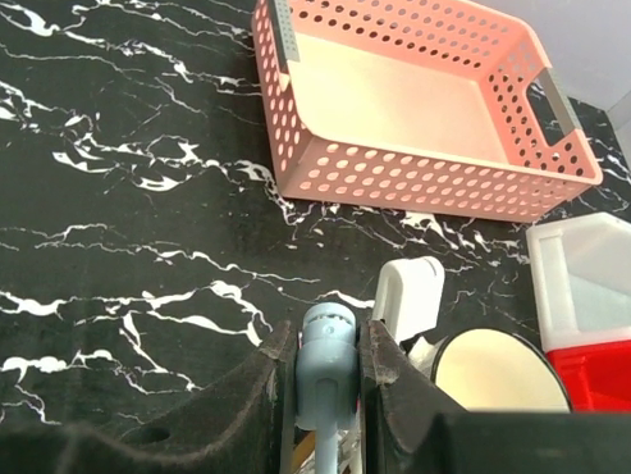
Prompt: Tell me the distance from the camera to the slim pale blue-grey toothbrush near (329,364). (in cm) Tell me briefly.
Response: Somewhere near 12.5 centimetres.

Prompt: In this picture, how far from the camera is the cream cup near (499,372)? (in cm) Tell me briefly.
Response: Maybe 27.1 centimetres.

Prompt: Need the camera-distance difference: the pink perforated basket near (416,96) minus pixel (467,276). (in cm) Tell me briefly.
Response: About 9.6 centimetres.

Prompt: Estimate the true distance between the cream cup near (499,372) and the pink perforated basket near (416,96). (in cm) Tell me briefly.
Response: Close to 35.7 centimetres.

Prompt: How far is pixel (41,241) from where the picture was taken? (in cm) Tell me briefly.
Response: Maybe 33.6 centimetres.

